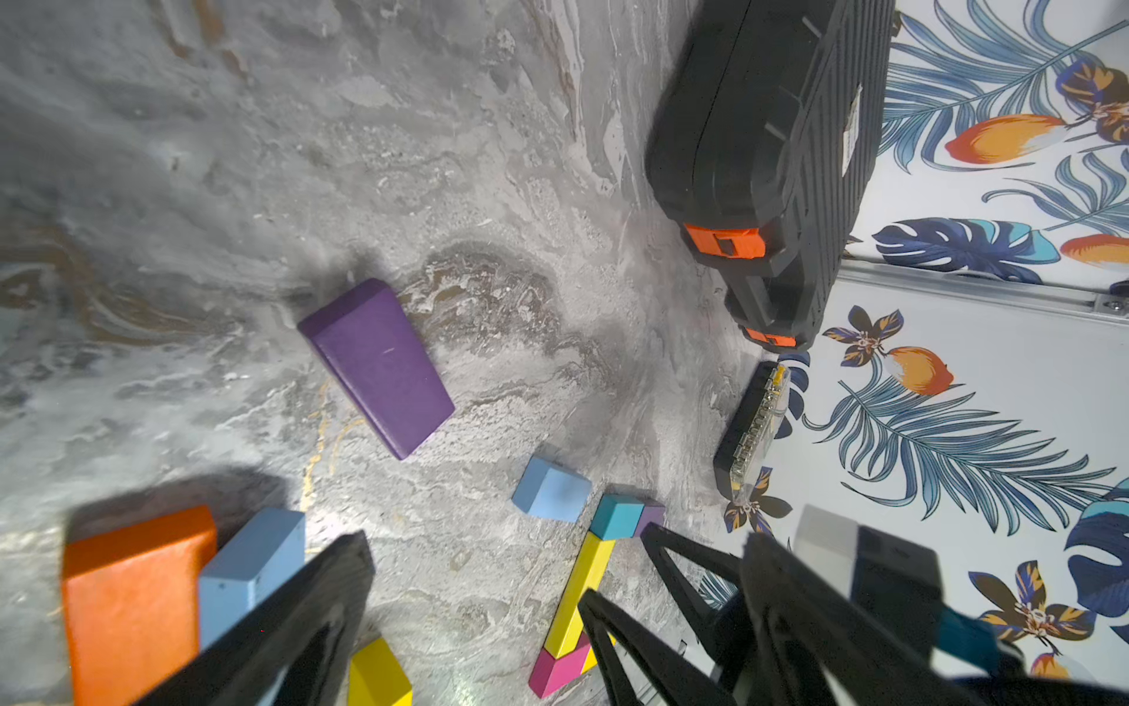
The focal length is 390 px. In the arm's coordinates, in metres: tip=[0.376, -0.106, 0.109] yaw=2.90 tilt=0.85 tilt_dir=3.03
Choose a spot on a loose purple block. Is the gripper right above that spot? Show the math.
Loose purple block: pixel (378, 366)
Going straight down, the gripper lands at: (389, 425)
Gap right in the picture ≈ 0.000 m
Gap up in the picture ≈ 0.023 m
Picture right, in the arm's axes = (cos(yaw), sin(yaw)) = (cos(2.90), sin(2.90)) = (-0.971, 0.239)
Picture up, in the arm's axes = (-sin(yaw), cos(yaw)) = (-0.239, -0.971)
Move = gap right * picture right + gap up * picture up = 0.000 * (-0.971, 0.239) + 0.023 * (-0.239, -0.971) = (-0.005, -0.022) m
New position = tip + move = (0.376, -0.106) + (-0.005, -0.022) = (0.371, -0.128) m
Distance to move = sqrt((-0.005)^2 + (-0.022)^2) = 0.023 m
Lined up (within 0.02 m)? 0.023 >= 0.02, so no
